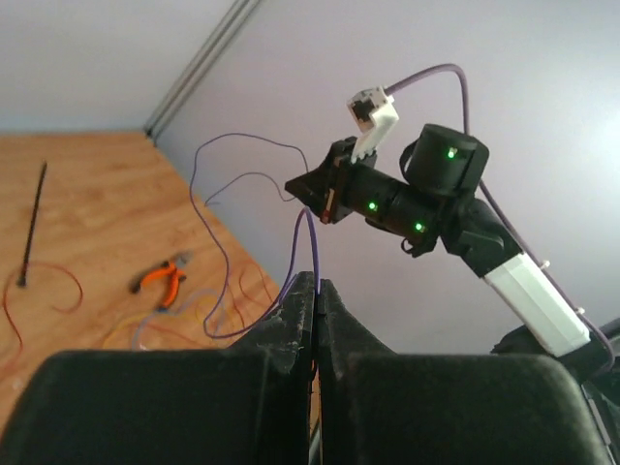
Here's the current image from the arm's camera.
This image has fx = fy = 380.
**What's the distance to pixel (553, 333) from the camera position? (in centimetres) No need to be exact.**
Its depth is about 43 centimetres.

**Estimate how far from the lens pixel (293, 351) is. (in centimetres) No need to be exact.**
8 centimetres or so.

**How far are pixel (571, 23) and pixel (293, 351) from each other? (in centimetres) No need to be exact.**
Estimated: 84 centimetres.

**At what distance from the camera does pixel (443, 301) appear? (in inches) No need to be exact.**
Roughly 34 inches.

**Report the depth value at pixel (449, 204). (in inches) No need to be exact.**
It's roughly 16 inches from the lens.

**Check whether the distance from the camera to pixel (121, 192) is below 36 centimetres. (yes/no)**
No.

